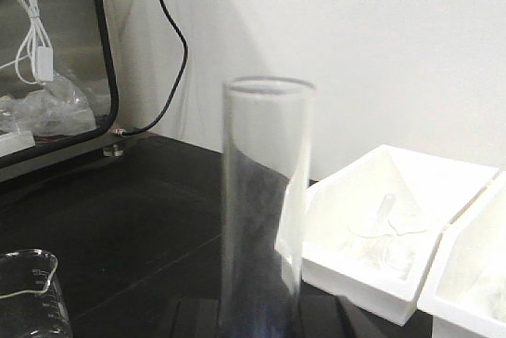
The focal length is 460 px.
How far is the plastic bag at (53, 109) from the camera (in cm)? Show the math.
Real span ≈ 15.3 cm
Endpoints: (7, 131), (86, 95)
Apparent span = √((86 - 7)² + (131 - 95)²) = 87 px
Depth = focal length × real span / apparent span = 460 × 15.3 / 87 = 80.9 cm
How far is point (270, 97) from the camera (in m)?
0.09
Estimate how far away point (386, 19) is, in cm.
65.1
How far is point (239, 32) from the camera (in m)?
0.84
